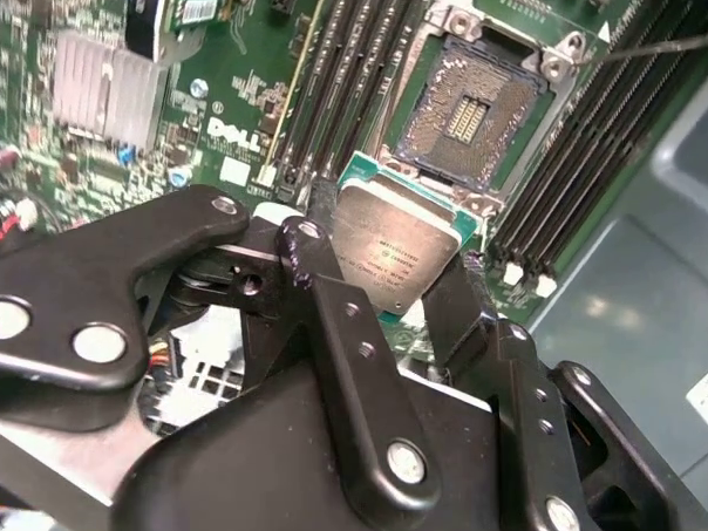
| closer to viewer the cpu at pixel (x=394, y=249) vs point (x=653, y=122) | The cpu at pixel (x=394, y=249) |
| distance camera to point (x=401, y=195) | 13.9 cm |
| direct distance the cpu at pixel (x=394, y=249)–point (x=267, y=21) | 12.4 cm |
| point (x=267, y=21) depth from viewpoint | 19.9 cm |
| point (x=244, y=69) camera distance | 20.9 cm |
